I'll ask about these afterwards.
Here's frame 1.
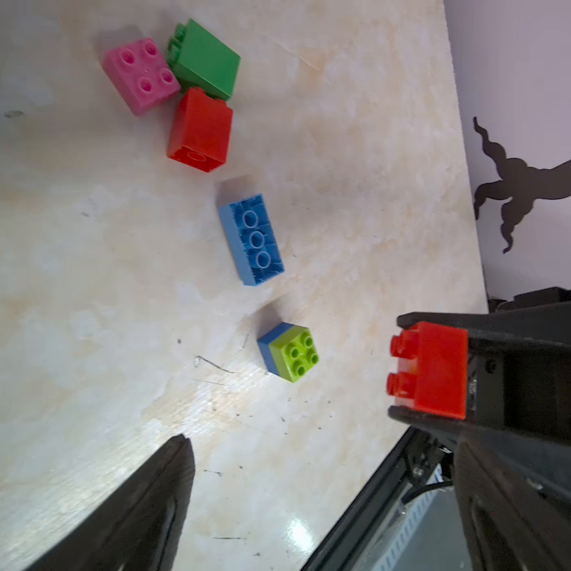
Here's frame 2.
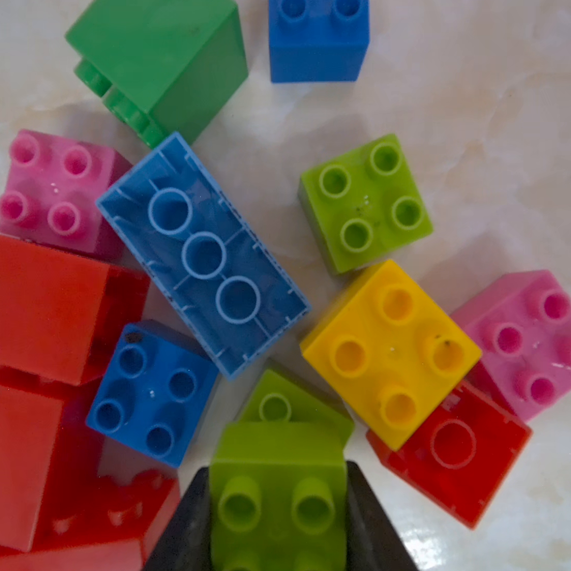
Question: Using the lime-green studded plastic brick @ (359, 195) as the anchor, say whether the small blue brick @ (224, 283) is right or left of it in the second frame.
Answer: left

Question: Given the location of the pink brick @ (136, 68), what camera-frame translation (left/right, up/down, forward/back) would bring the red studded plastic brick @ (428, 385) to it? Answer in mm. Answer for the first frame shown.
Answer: 159 to the left / 163 up / 78 forward

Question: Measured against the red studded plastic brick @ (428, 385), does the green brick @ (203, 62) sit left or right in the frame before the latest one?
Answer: left

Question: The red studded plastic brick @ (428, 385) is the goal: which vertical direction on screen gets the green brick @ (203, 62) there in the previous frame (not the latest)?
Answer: down

